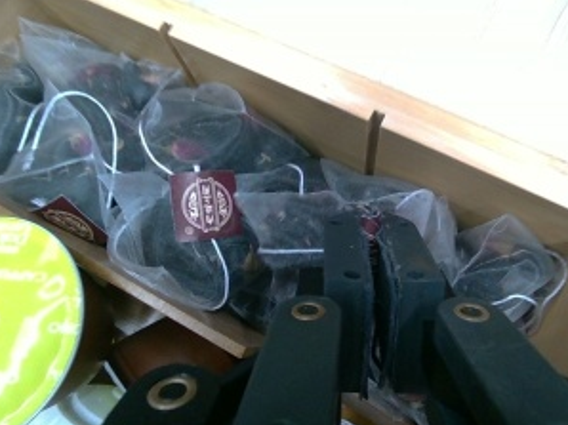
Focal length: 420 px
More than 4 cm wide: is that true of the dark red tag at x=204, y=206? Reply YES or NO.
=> NO
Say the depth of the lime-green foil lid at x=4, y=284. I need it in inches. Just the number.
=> 3.8
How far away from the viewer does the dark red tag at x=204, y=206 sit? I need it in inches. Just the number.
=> 4.9
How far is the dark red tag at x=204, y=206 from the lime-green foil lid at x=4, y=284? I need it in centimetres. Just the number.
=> 5.2
